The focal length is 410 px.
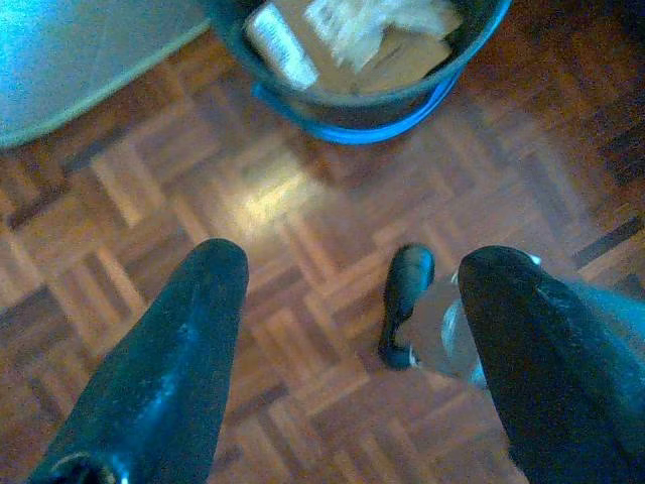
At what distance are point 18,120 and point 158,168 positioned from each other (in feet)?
0.633

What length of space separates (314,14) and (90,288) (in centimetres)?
55.2

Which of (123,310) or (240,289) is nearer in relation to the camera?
(240,289)

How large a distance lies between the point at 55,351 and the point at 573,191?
883mm

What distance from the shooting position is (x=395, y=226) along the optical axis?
0.651 meters

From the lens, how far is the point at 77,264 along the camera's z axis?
67.6cm

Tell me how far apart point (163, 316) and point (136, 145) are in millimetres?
682

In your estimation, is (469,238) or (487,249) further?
(469,238)

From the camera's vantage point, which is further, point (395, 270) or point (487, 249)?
point (395, 270)

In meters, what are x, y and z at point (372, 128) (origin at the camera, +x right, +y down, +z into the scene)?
(0.061, -0.137, 0.489)

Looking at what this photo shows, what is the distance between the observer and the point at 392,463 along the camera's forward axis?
661mm

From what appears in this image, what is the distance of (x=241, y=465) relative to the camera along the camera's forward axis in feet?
2.217

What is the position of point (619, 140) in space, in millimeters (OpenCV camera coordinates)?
(460, -156, 617)

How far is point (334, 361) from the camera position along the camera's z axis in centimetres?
66.3

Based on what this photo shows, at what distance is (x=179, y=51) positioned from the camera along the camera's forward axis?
0.652 metres

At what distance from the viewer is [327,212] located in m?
0.657

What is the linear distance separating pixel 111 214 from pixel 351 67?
0.460m

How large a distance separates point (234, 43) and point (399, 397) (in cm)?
56.2

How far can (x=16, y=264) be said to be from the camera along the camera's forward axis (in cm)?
68.3

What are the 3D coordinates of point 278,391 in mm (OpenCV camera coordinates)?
(-72, 250, 673)

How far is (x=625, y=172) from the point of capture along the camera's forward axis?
61.8 cm
